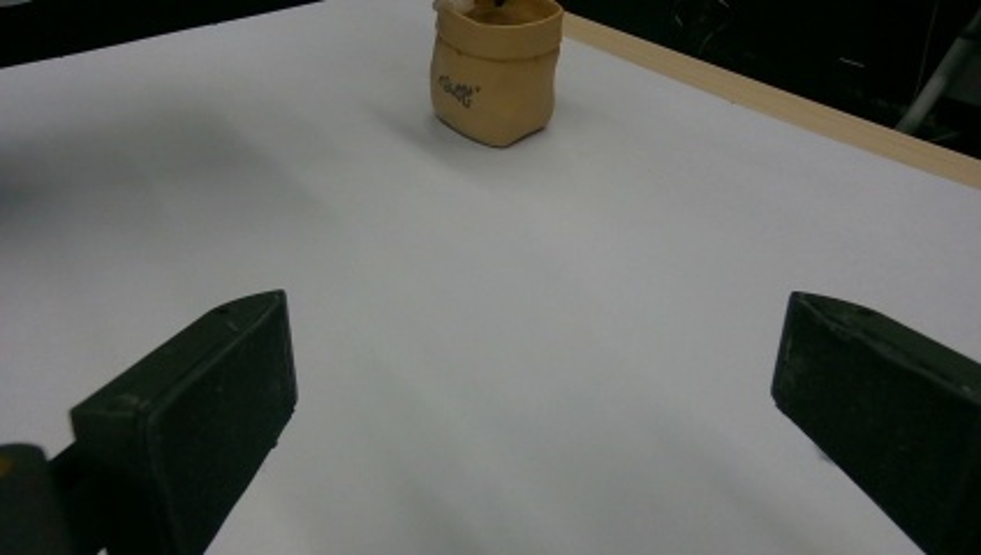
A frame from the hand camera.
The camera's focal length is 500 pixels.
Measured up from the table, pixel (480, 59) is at 5.6 centimeters.
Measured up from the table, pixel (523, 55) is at 5.8 centimeters.
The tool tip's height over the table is 8.8 centimeters.
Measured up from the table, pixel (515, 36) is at 7.0 centimeters.
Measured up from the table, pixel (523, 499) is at 0.0 centimeters.
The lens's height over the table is 17.2 centimeters.
